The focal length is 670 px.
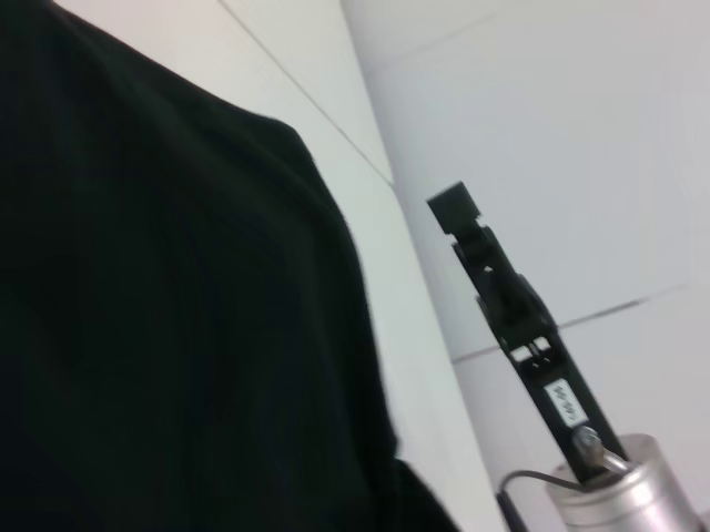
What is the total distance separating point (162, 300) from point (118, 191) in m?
0.039

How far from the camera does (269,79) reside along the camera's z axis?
44.5 cm

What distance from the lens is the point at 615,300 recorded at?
68.2cm

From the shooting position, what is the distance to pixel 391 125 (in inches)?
30.62

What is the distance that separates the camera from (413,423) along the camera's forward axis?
48.0 cm

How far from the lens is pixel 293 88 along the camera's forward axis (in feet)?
1.619

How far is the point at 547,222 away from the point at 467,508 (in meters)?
0.314

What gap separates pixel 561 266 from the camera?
0.700 m

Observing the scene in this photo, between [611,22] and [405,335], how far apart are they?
41.8cm

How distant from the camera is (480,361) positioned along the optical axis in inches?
28.01

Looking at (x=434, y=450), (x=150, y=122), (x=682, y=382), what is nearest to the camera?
(x=150, y=122)

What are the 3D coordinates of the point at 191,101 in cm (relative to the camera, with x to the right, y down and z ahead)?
(-6.7, -7.2, 29.0)

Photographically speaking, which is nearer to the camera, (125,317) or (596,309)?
(125,317)

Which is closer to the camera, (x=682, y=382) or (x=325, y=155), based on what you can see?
(x=325, y=155)

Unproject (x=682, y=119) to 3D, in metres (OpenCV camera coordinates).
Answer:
(0.335, -0.151, 0.682)

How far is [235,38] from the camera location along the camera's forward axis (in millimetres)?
412

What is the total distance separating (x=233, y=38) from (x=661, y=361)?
50.8cm

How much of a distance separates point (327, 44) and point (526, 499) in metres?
0.493

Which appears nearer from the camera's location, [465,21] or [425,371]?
[425,371]

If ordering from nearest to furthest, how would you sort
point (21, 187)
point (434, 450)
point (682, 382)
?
1. point (21, 187)
2. point (434, 450)
3. point (682, 382)

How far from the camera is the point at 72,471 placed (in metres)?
0.170

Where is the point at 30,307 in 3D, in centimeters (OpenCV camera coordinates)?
(-8.2, 1.0, 17.6)

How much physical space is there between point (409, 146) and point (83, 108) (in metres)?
0.573
